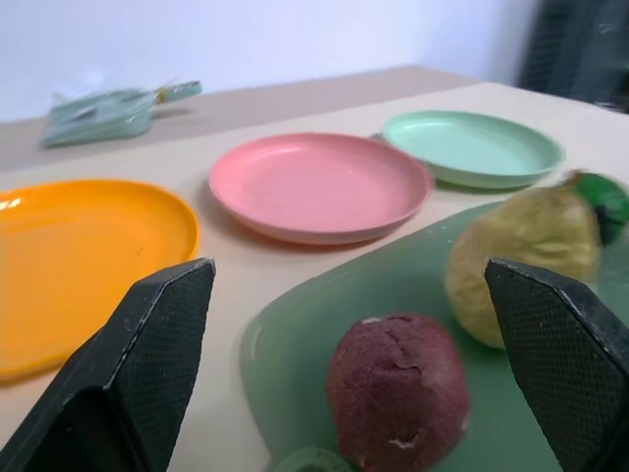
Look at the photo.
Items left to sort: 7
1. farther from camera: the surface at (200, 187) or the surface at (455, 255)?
Looks like the surface at (200, 187).
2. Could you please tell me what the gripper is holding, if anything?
Nothing
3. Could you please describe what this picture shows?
A gripper's two dark fingers reach over a pale table with orange, pink and mint-green plates, a teal bag, and a green surface holding a round purplish-red item and a yellowish one.
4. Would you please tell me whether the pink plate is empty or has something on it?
Empty
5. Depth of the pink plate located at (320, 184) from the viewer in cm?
Somewhere near 36.2 centimeters.
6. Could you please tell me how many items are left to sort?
There are 7 items left to sort.
